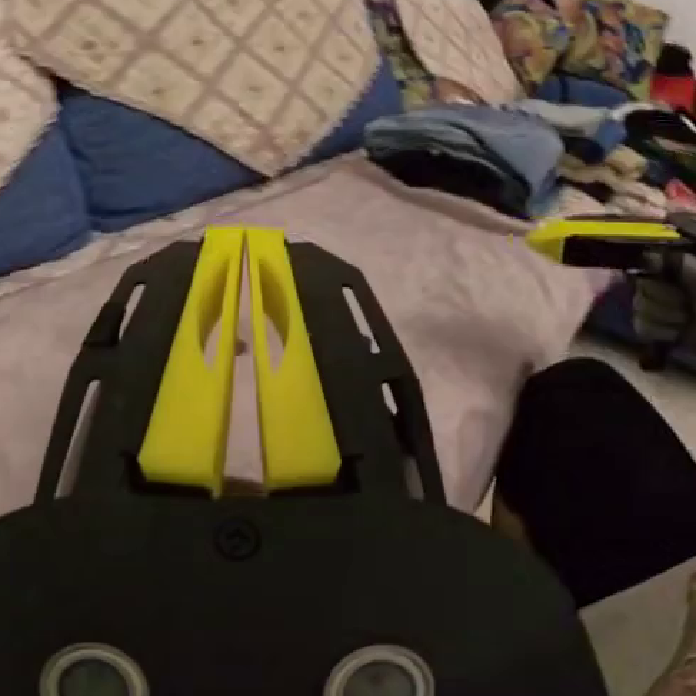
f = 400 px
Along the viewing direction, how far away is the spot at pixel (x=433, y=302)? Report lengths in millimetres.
Close to 590 mm.
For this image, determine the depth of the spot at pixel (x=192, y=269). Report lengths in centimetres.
Around 9.5 cm.
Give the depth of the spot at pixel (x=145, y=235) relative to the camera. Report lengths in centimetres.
Approximately 70.9 cm.
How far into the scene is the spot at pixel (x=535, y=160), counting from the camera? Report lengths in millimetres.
Roughly 785 mm.
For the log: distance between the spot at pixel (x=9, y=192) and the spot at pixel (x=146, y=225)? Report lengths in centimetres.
Around 30.1 cm.
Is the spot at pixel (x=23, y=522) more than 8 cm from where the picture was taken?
No.
